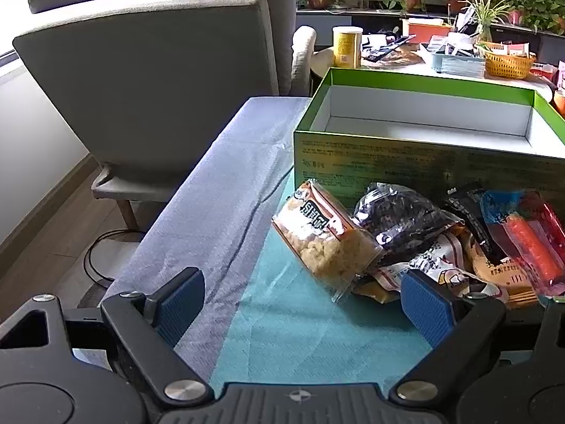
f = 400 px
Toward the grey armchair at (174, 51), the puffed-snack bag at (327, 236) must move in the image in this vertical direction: up.
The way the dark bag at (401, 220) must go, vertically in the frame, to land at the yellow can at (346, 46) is up.
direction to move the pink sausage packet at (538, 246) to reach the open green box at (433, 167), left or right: left
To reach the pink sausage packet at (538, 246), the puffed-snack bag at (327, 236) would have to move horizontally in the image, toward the right.
